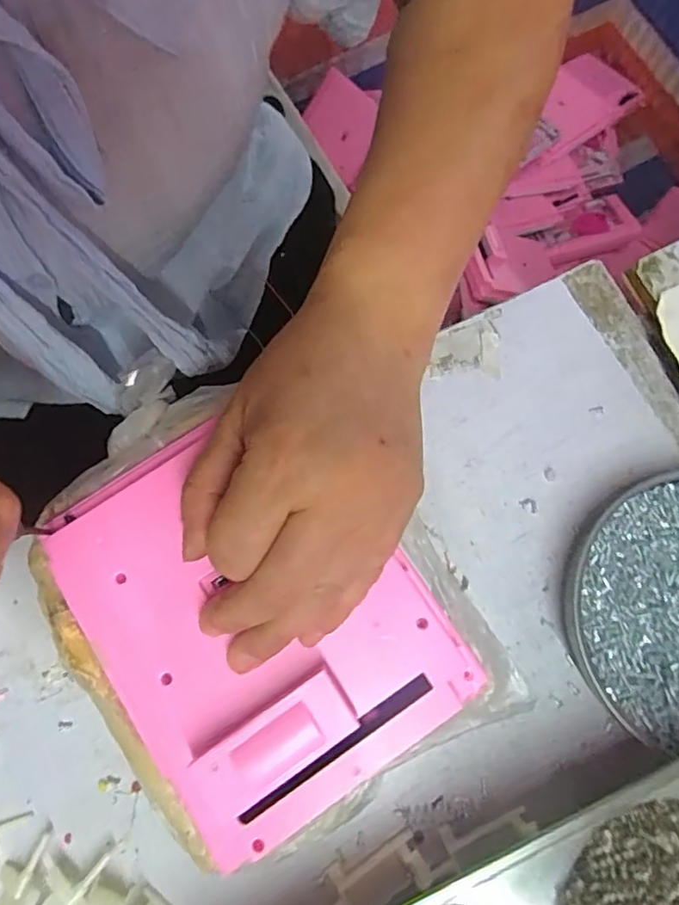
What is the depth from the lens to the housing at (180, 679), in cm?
22.7
